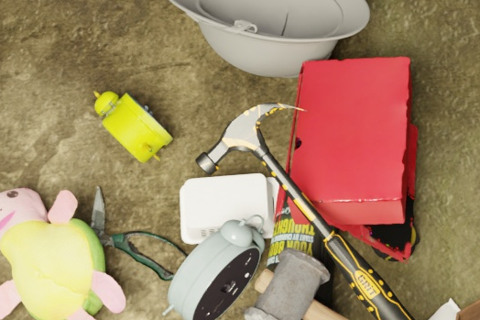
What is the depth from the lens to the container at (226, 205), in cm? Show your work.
Edge pixels: (180, 212), (275, 205)
True size across the view ≈ 12.1 cm
Size in the image = √((275 - 180)² + (212 - 205)²) = 95 px
Focal length ≈ 840 px
Distance = focal length × true size / size in the image = 840 × 12.1 / 95 = 107.0 cm
